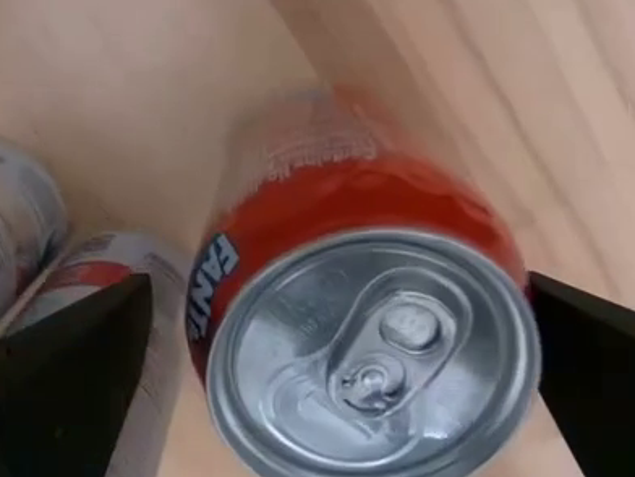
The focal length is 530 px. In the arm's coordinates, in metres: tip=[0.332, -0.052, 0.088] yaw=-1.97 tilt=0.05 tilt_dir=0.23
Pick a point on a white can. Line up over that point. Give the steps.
White can: at (114, 255)
Where the gripper would land: (339, 288)
Offset right in the picture: about -0.073 m
Offset up in the picture: about -0.023 m (measured parallel to the ground, though from here the point appears above the landing spot)
Picture right, in the arm's axes = (cos(yaw), sin(yaw)) = (cos(-1.97), sin(-1.97)) = (-0.389, -0.921)
Picture up, in the arm's axes = (-sin(yaw), cos(yaw)) = (0.921, -0.389)
Move = offset right * picture right + offset up * picture up = -0.073 * (-0.389, -0.921) + (-0.023) * (0.921, -0.389) = (0.007, 0.076) m
Target = tip + move = (0.332, -0.052) + (0.007, 0.076) = (0.339, 0.024) m
Length of the move = sqrt(0.007^2 + 0.076^2) = 0.076 m
Lined up already (within 0.02 m)? 0.076 >= 0.02, so no
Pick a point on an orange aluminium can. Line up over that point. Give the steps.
Orange aluminium can: at (362, 326)
Where the gripper would land: (339, 288)
Offset right in the picture: about 0.001 m
Offset up in the picture: about 0.009 m (measured parallel to the ground, though from here the point appears below the landing spot)
Picture right, in the arm's axes = (cos(yaw), sin(yaw)) = (cos(-1.97), sin(-1.97)) = (-0.389, -0.921)
Picture up, in the arm's axes = (-sin(yaw), cos(yaw)) = (0.921, -0.389)
Move = offset right * picture right + offset up * picture up = 0.001 * (-0.389, -0.921) + 0.009 * (0.921, -0.389) = (0.008, -0.004) m
Target = tip + move = (0.332, -0.052) + (0.008, -0.004) = (0.340, -0.056) m
Length of the move = sqrt(0.008^2 + (-0.004)^2) = 0.009 m
Lined up already (within 0.02 m)? 0.009 < 0.02, so yes
